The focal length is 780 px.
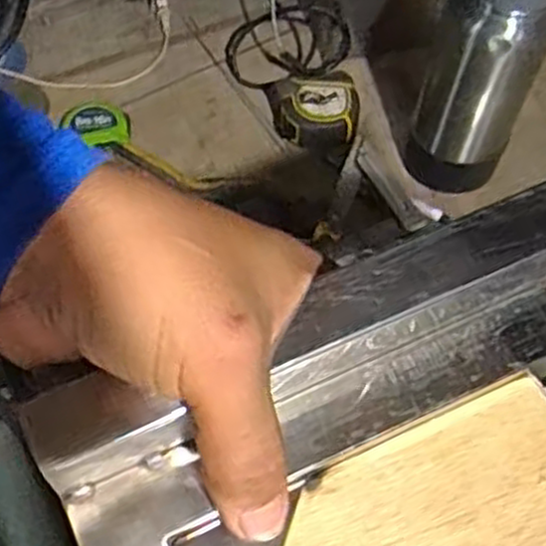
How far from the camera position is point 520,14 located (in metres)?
0.61

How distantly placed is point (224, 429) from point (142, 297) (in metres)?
0.04

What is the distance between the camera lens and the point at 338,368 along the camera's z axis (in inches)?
10.41

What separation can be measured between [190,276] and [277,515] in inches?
3.17

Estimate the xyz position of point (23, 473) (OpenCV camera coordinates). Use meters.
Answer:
(-0.458, 0.369, 1.413)

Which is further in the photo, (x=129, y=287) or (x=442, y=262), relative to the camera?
(x=442, y=262)

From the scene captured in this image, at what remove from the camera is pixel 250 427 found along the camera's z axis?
0.21 m

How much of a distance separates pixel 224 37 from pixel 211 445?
74.2cm

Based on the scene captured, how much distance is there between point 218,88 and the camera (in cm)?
84.8

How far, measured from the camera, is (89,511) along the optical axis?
0.24 metres

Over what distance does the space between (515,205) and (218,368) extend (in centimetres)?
12.5

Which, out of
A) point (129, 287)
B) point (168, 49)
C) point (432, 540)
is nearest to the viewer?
point (129, 287)

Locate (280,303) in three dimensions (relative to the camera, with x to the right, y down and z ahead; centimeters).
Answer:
(0.2, 0.9, 23.7)

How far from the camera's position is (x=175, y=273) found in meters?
0.21

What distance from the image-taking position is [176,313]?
0.21 metres

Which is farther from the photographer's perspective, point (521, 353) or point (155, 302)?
point (521, 353)

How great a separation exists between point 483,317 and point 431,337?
2.1 centimetres

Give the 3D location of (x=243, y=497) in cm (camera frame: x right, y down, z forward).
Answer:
(-0.9, 6.5, 22.4)

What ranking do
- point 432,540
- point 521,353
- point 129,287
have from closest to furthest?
point 129,287
point 432,540
point 521,353

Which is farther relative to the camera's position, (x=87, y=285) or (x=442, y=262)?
(x=442, y=262)

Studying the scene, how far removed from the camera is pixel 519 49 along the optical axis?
63.7cm

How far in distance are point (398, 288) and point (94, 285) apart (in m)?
0.10

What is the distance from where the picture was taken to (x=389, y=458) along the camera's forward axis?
257mm
